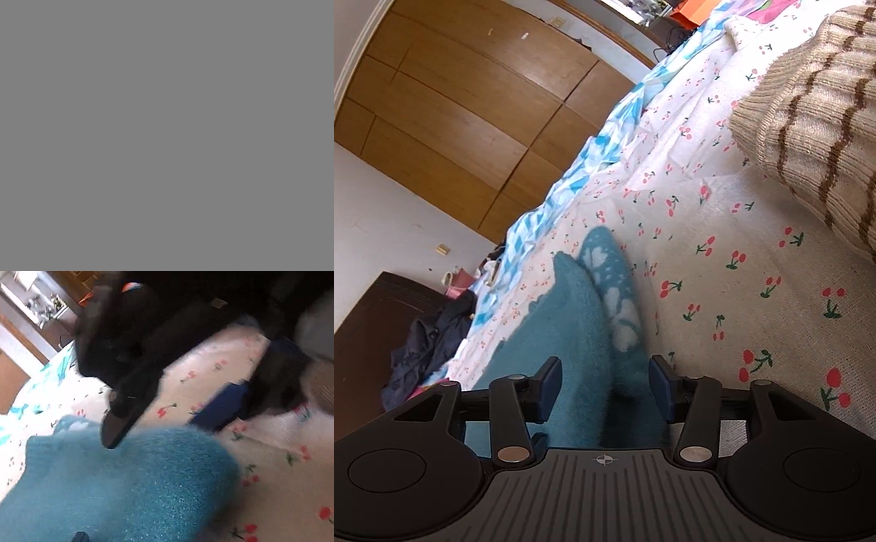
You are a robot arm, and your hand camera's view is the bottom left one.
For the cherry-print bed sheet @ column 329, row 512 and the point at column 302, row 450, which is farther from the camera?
The point at column 302, row 450

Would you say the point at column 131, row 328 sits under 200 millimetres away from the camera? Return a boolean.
True

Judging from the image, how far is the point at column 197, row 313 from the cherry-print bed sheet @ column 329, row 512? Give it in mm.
~108 millimetres

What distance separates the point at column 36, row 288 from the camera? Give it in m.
~4.107 metres

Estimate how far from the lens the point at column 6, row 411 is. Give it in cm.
~200.8 centimetres

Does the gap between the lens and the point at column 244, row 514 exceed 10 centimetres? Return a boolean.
True

